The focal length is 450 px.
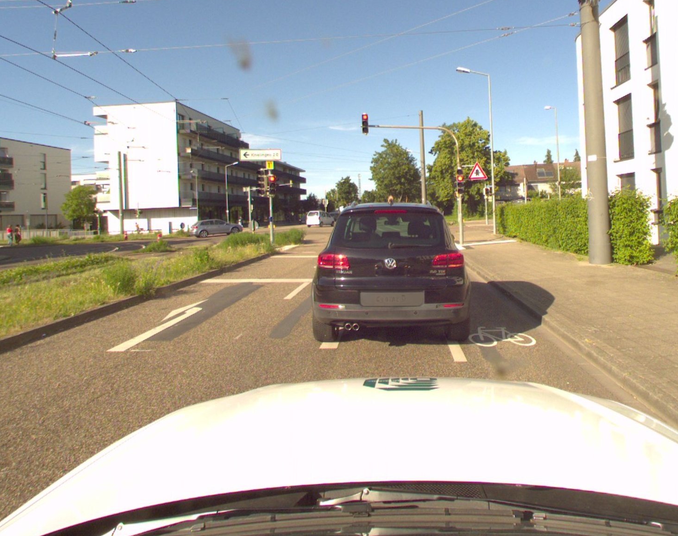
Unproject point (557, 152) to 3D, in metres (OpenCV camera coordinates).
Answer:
(15.22, -7.83, 28.88)

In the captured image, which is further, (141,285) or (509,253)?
(509,253)

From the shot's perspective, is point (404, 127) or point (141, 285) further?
point (404, 127)

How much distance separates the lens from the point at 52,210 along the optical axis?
239 ft

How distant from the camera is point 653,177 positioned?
13.7m

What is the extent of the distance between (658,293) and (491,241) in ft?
42.4

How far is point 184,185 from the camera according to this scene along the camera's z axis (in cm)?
6092

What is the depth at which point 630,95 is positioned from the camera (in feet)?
48.5

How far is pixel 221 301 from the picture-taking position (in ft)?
27.1

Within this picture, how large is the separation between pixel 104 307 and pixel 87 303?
31 centimetres

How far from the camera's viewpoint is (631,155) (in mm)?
15182

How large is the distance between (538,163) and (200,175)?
53.6 m

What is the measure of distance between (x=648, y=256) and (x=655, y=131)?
256 inches

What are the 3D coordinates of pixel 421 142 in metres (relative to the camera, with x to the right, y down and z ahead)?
(9.54, -14.18, 49.61)

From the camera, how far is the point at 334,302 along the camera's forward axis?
501cm

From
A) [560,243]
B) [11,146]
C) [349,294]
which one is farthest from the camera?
[11,146]

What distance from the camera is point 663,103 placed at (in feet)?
41.3

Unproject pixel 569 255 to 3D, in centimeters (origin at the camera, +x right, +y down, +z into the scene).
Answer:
(643, -31, 1193)

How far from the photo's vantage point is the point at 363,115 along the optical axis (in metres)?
18.8

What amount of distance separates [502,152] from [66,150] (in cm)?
6667

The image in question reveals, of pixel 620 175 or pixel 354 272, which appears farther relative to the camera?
pixel 620 175

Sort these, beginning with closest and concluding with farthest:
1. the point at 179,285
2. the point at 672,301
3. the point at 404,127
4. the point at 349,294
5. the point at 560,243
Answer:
the point at 349,294 → the point at 672,301 → the point at 179,285 → the point at 560,243 → the point at 404,127

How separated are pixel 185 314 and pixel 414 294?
396cm
